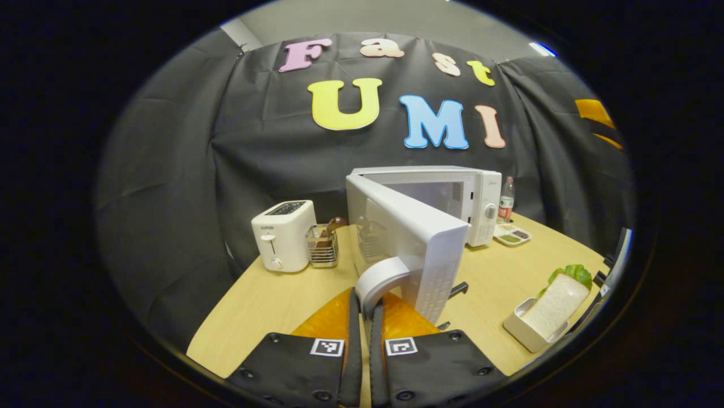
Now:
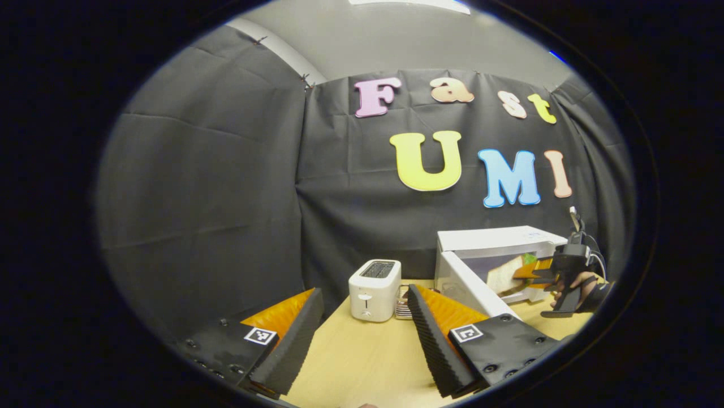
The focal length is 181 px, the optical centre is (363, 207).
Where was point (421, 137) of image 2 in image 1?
[340, 83]
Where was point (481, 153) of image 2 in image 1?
[402, 98]
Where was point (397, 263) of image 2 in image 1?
[308, 202]
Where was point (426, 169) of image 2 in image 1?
[341, 110]
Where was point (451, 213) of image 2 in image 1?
[370, 154]
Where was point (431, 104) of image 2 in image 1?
[358, 58]
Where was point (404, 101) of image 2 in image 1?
[331, 56]
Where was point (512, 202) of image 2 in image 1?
[437, 144]
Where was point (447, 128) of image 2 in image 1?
[369, 76]
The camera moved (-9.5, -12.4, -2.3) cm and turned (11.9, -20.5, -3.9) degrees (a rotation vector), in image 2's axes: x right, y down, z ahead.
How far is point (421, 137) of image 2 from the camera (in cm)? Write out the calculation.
Same point in image 1: (340, 83)
Lens distortion: too large to triangulate
Depth by eye ~ 79.9 cm
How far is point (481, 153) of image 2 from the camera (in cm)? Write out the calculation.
Same point in image 1: (402, 98)
Lens distortion: too large to triangulate
Depth by eye ~ 71.8 cm
